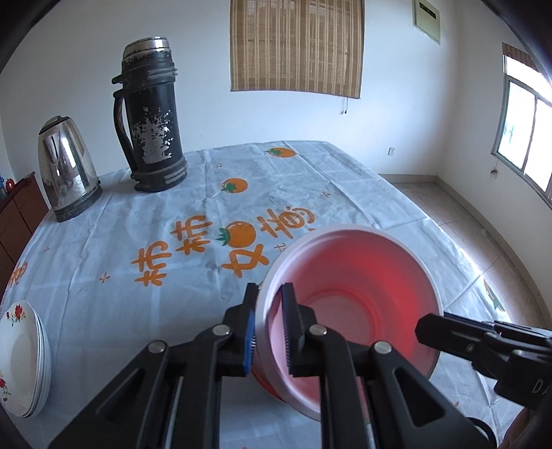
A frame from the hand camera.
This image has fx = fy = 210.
the tall black thermos at (151, 114) depth estimate ... 30cm
viewer distance to the table at (310, 193) ... 40cm
camera proximity the spot at pixel (253, 298) vs the spot at pixel (163, 124) ... the spot at pixel (253, 298)
the spot at pixel (123, 237) distance from viewpoint ... 29cm
depth excess of the spot at pixel (111, 282) over the spot at pixel (132, 380) ... 18cm
measured depth of the spot at pixel (424, 359) ... 9cm
